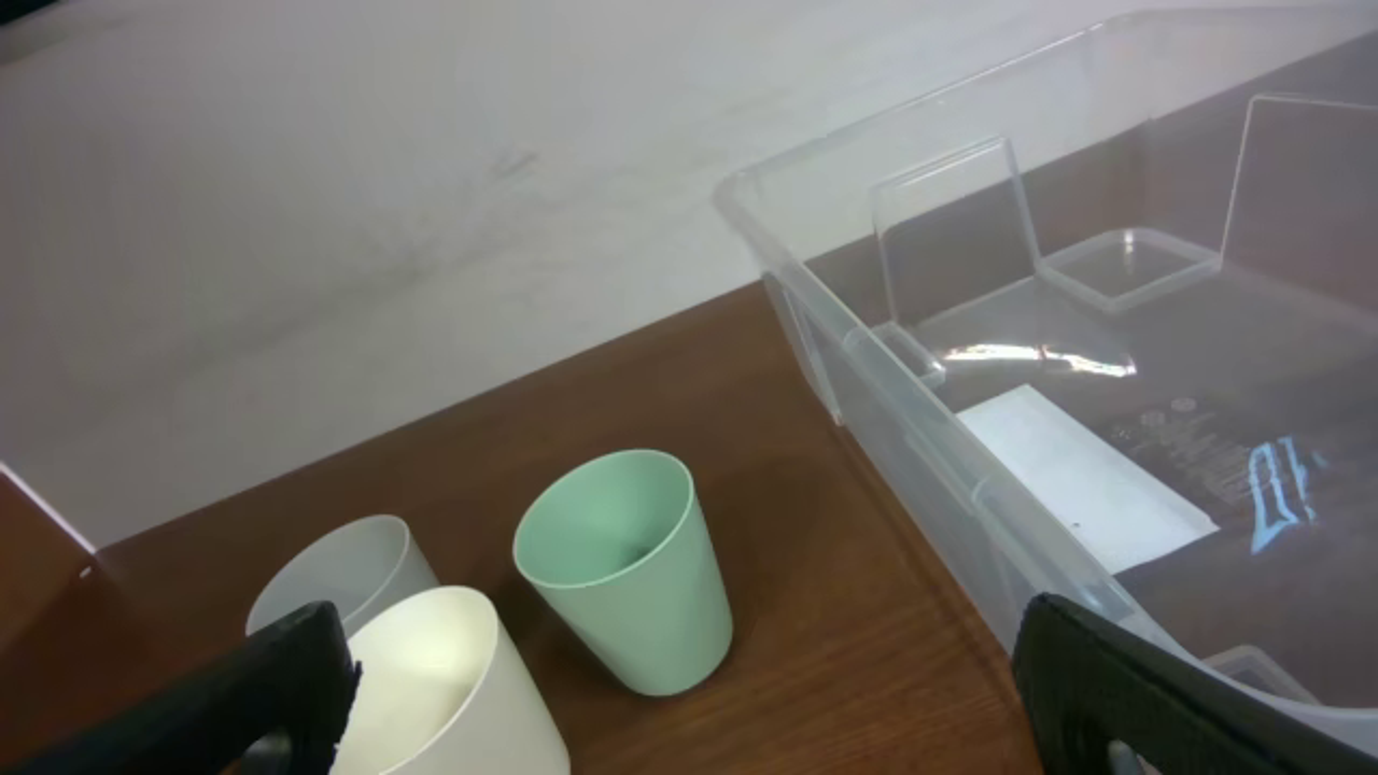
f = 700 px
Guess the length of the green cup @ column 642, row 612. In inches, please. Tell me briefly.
It's 4.0 in long.
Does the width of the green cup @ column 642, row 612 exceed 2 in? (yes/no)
yes
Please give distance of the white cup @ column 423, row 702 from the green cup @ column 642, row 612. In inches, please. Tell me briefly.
Somewhere around 4.2 in.
